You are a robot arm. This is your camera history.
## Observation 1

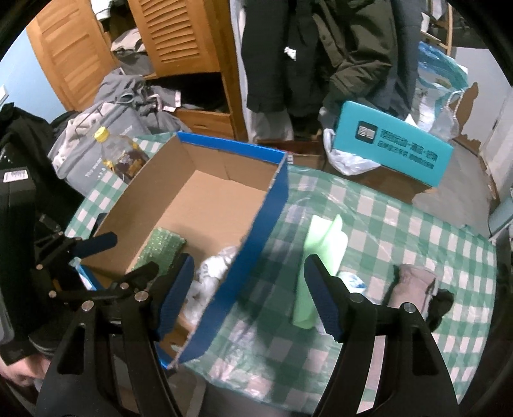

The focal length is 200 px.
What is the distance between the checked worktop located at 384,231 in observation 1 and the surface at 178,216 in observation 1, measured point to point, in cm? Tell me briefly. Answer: Just about 39.3 centimeters.
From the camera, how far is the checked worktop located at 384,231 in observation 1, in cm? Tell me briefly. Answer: Its depth is about 29.4 centimeters.
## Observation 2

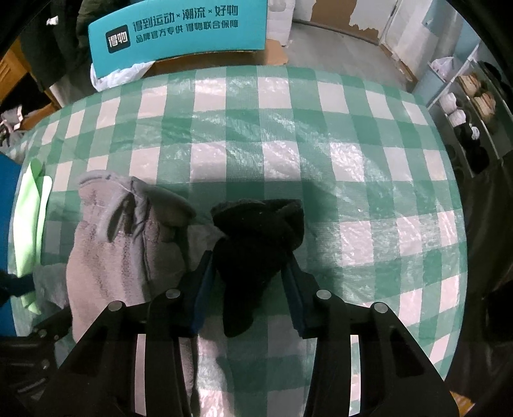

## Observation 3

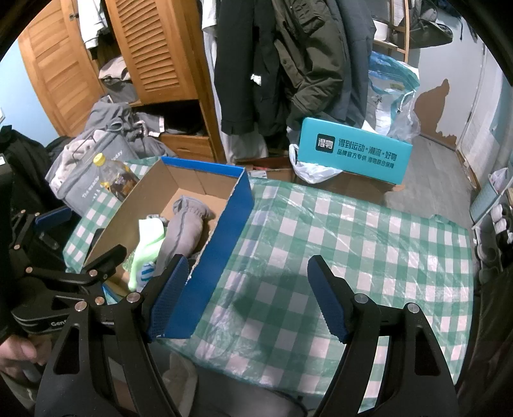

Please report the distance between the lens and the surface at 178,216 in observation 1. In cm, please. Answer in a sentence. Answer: The camera is 37.5 centimeters from the surface at 178,216 in observation 1.
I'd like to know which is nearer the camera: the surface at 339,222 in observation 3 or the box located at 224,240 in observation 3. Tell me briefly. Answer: Should be the box located at 224,240 in observation 3.
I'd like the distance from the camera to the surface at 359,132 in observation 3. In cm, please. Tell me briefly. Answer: Roughly 44.6 centimeters.
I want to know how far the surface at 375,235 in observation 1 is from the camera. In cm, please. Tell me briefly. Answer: It's roughly 29.6 centimeters from the lens.
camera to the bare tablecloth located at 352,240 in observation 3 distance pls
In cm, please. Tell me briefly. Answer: 35.9 centimeters.
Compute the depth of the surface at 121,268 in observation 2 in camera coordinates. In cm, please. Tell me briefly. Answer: Depth: 9.3 centimeters.
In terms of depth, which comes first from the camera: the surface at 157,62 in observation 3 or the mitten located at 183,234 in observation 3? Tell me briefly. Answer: the mitten located at 183,234 in observation 3
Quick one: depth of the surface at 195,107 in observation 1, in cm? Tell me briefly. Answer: Around 91.4 centimeters.
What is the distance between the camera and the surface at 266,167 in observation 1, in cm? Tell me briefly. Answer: Its depth is about 30.2 centimeters.
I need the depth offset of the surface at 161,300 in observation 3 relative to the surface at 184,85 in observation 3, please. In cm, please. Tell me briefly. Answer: Around -58.5 centimeters, I think.
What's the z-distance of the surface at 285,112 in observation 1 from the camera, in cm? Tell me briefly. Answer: It's roughly 75.5 centimeters from the lens.
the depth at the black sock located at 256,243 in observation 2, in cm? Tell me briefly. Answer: 10.0 centimeters or so.
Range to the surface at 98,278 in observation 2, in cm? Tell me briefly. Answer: About 9.0 centimeters.
